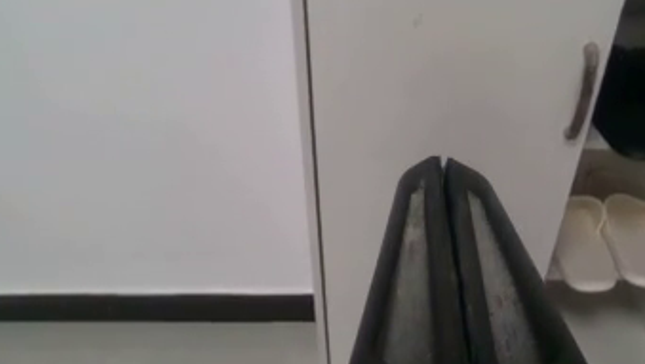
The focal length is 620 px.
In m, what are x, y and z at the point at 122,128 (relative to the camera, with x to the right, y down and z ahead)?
(-0.248, -0.066, 0.822)

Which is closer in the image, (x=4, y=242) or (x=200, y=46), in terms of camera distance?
(x=200, y=46)

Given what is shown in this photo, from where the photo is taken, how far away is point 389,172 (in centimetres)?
51.9

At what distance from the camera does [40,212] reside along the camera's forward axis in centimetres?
92.3

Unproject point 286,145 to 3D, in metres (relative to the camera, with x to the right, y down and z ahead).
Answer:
(-0.045, -0.046, 0.822)

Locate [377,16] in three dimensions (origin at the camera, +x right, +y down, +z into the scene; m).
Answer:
(0.038, -0.113, 0.432)

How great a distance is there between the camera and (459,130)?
0.491 metres

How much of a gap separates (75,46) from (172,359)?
0.504 meters

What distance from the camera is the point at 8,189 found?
90.0 cm

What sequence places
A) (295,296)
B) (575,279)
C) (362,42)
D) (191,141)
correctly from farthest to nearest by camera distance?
(295,296) > (191,141) > (575,279) > (362,42)

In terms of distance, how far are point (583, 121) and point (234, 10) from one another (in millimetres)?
407

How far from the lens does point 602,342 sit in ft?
2.774

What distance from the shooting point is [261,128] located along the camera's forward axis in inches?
31.78

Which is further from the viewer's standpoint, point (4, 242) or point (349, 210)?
point (4, 242)

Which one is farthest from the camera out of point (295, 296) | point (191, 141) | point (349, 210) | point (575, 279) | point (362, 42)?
point (295, 296)

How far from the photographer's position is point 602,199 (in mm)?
763

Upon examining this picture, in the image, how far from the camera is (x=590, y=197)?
731 millimetres

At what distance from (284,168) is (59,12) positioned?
313 mm

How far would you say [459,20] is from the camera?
0.432 m

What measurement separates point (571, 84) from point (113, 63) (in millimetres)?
531

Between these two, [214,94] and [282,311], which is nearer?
[214,94]

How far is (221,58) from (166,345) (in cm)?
50.9

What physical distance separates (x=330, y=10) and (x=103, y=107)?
46.3 cm
